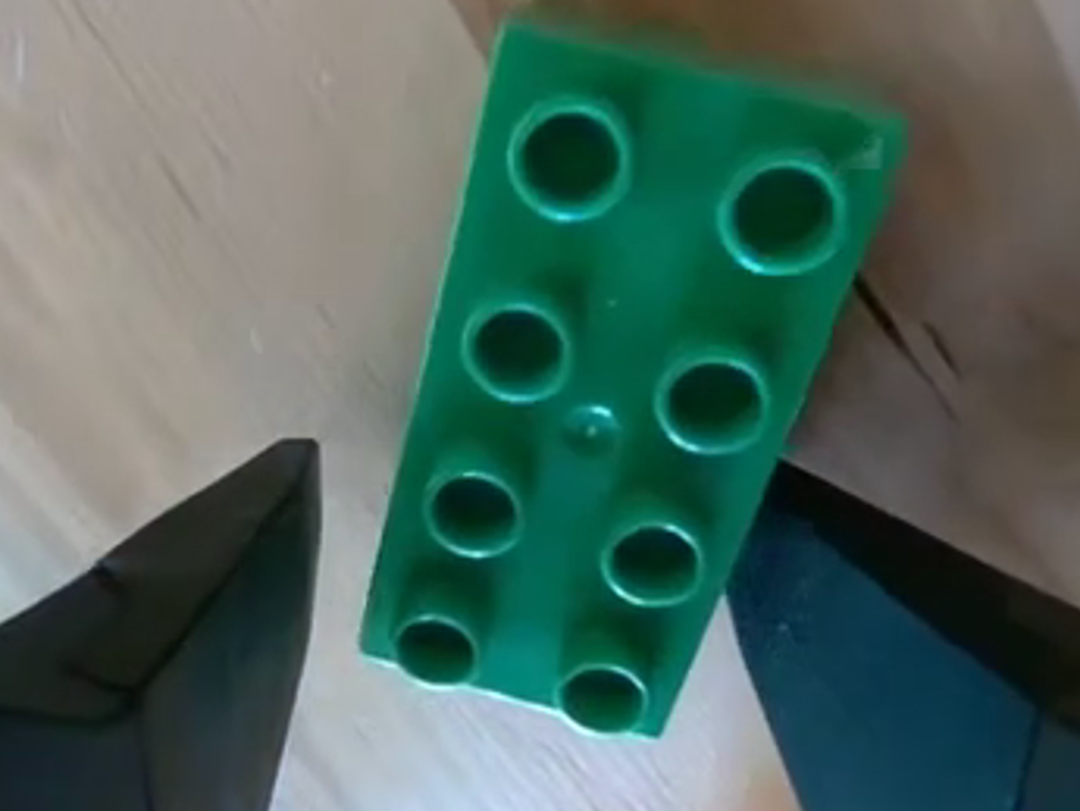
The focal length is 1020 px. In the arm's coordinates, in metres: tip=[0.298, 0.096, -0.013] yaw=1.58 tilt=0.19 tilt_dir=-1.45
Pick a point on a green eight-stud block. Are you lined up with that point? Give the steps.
Green eight-stud block: pixel (643, 383)
Spot straight below the gripper: (538, 493)
Offset right in the image ≈ 0.010 m
Offset up in the image ≈ 0.023 m
Image right, in the arm's axes = (cos(yaw), sin(yaw)) = (cos(1.58), sin(1.58)) = (-0.009, 1.000)
Image up, in the arm's axes = (-sin(yaw), cos(yaw)) = (-1.000, -0.009)
Move = offset right × image right + offset up × image up = 0.010 × (-0.009, 1.000) + 0.023 × (-1.000, -0.009) = (-0.023, 0.010) m
New position = tip + move = (0.298, 0.096) + (-0.023, 0.010) = (0.275, 0.106) m
Length of the move = √((-0.023)² + 0.010²) = 0.025 m
Lined up (within 0.02 m)? 0.025 ≥ 0.02, so no
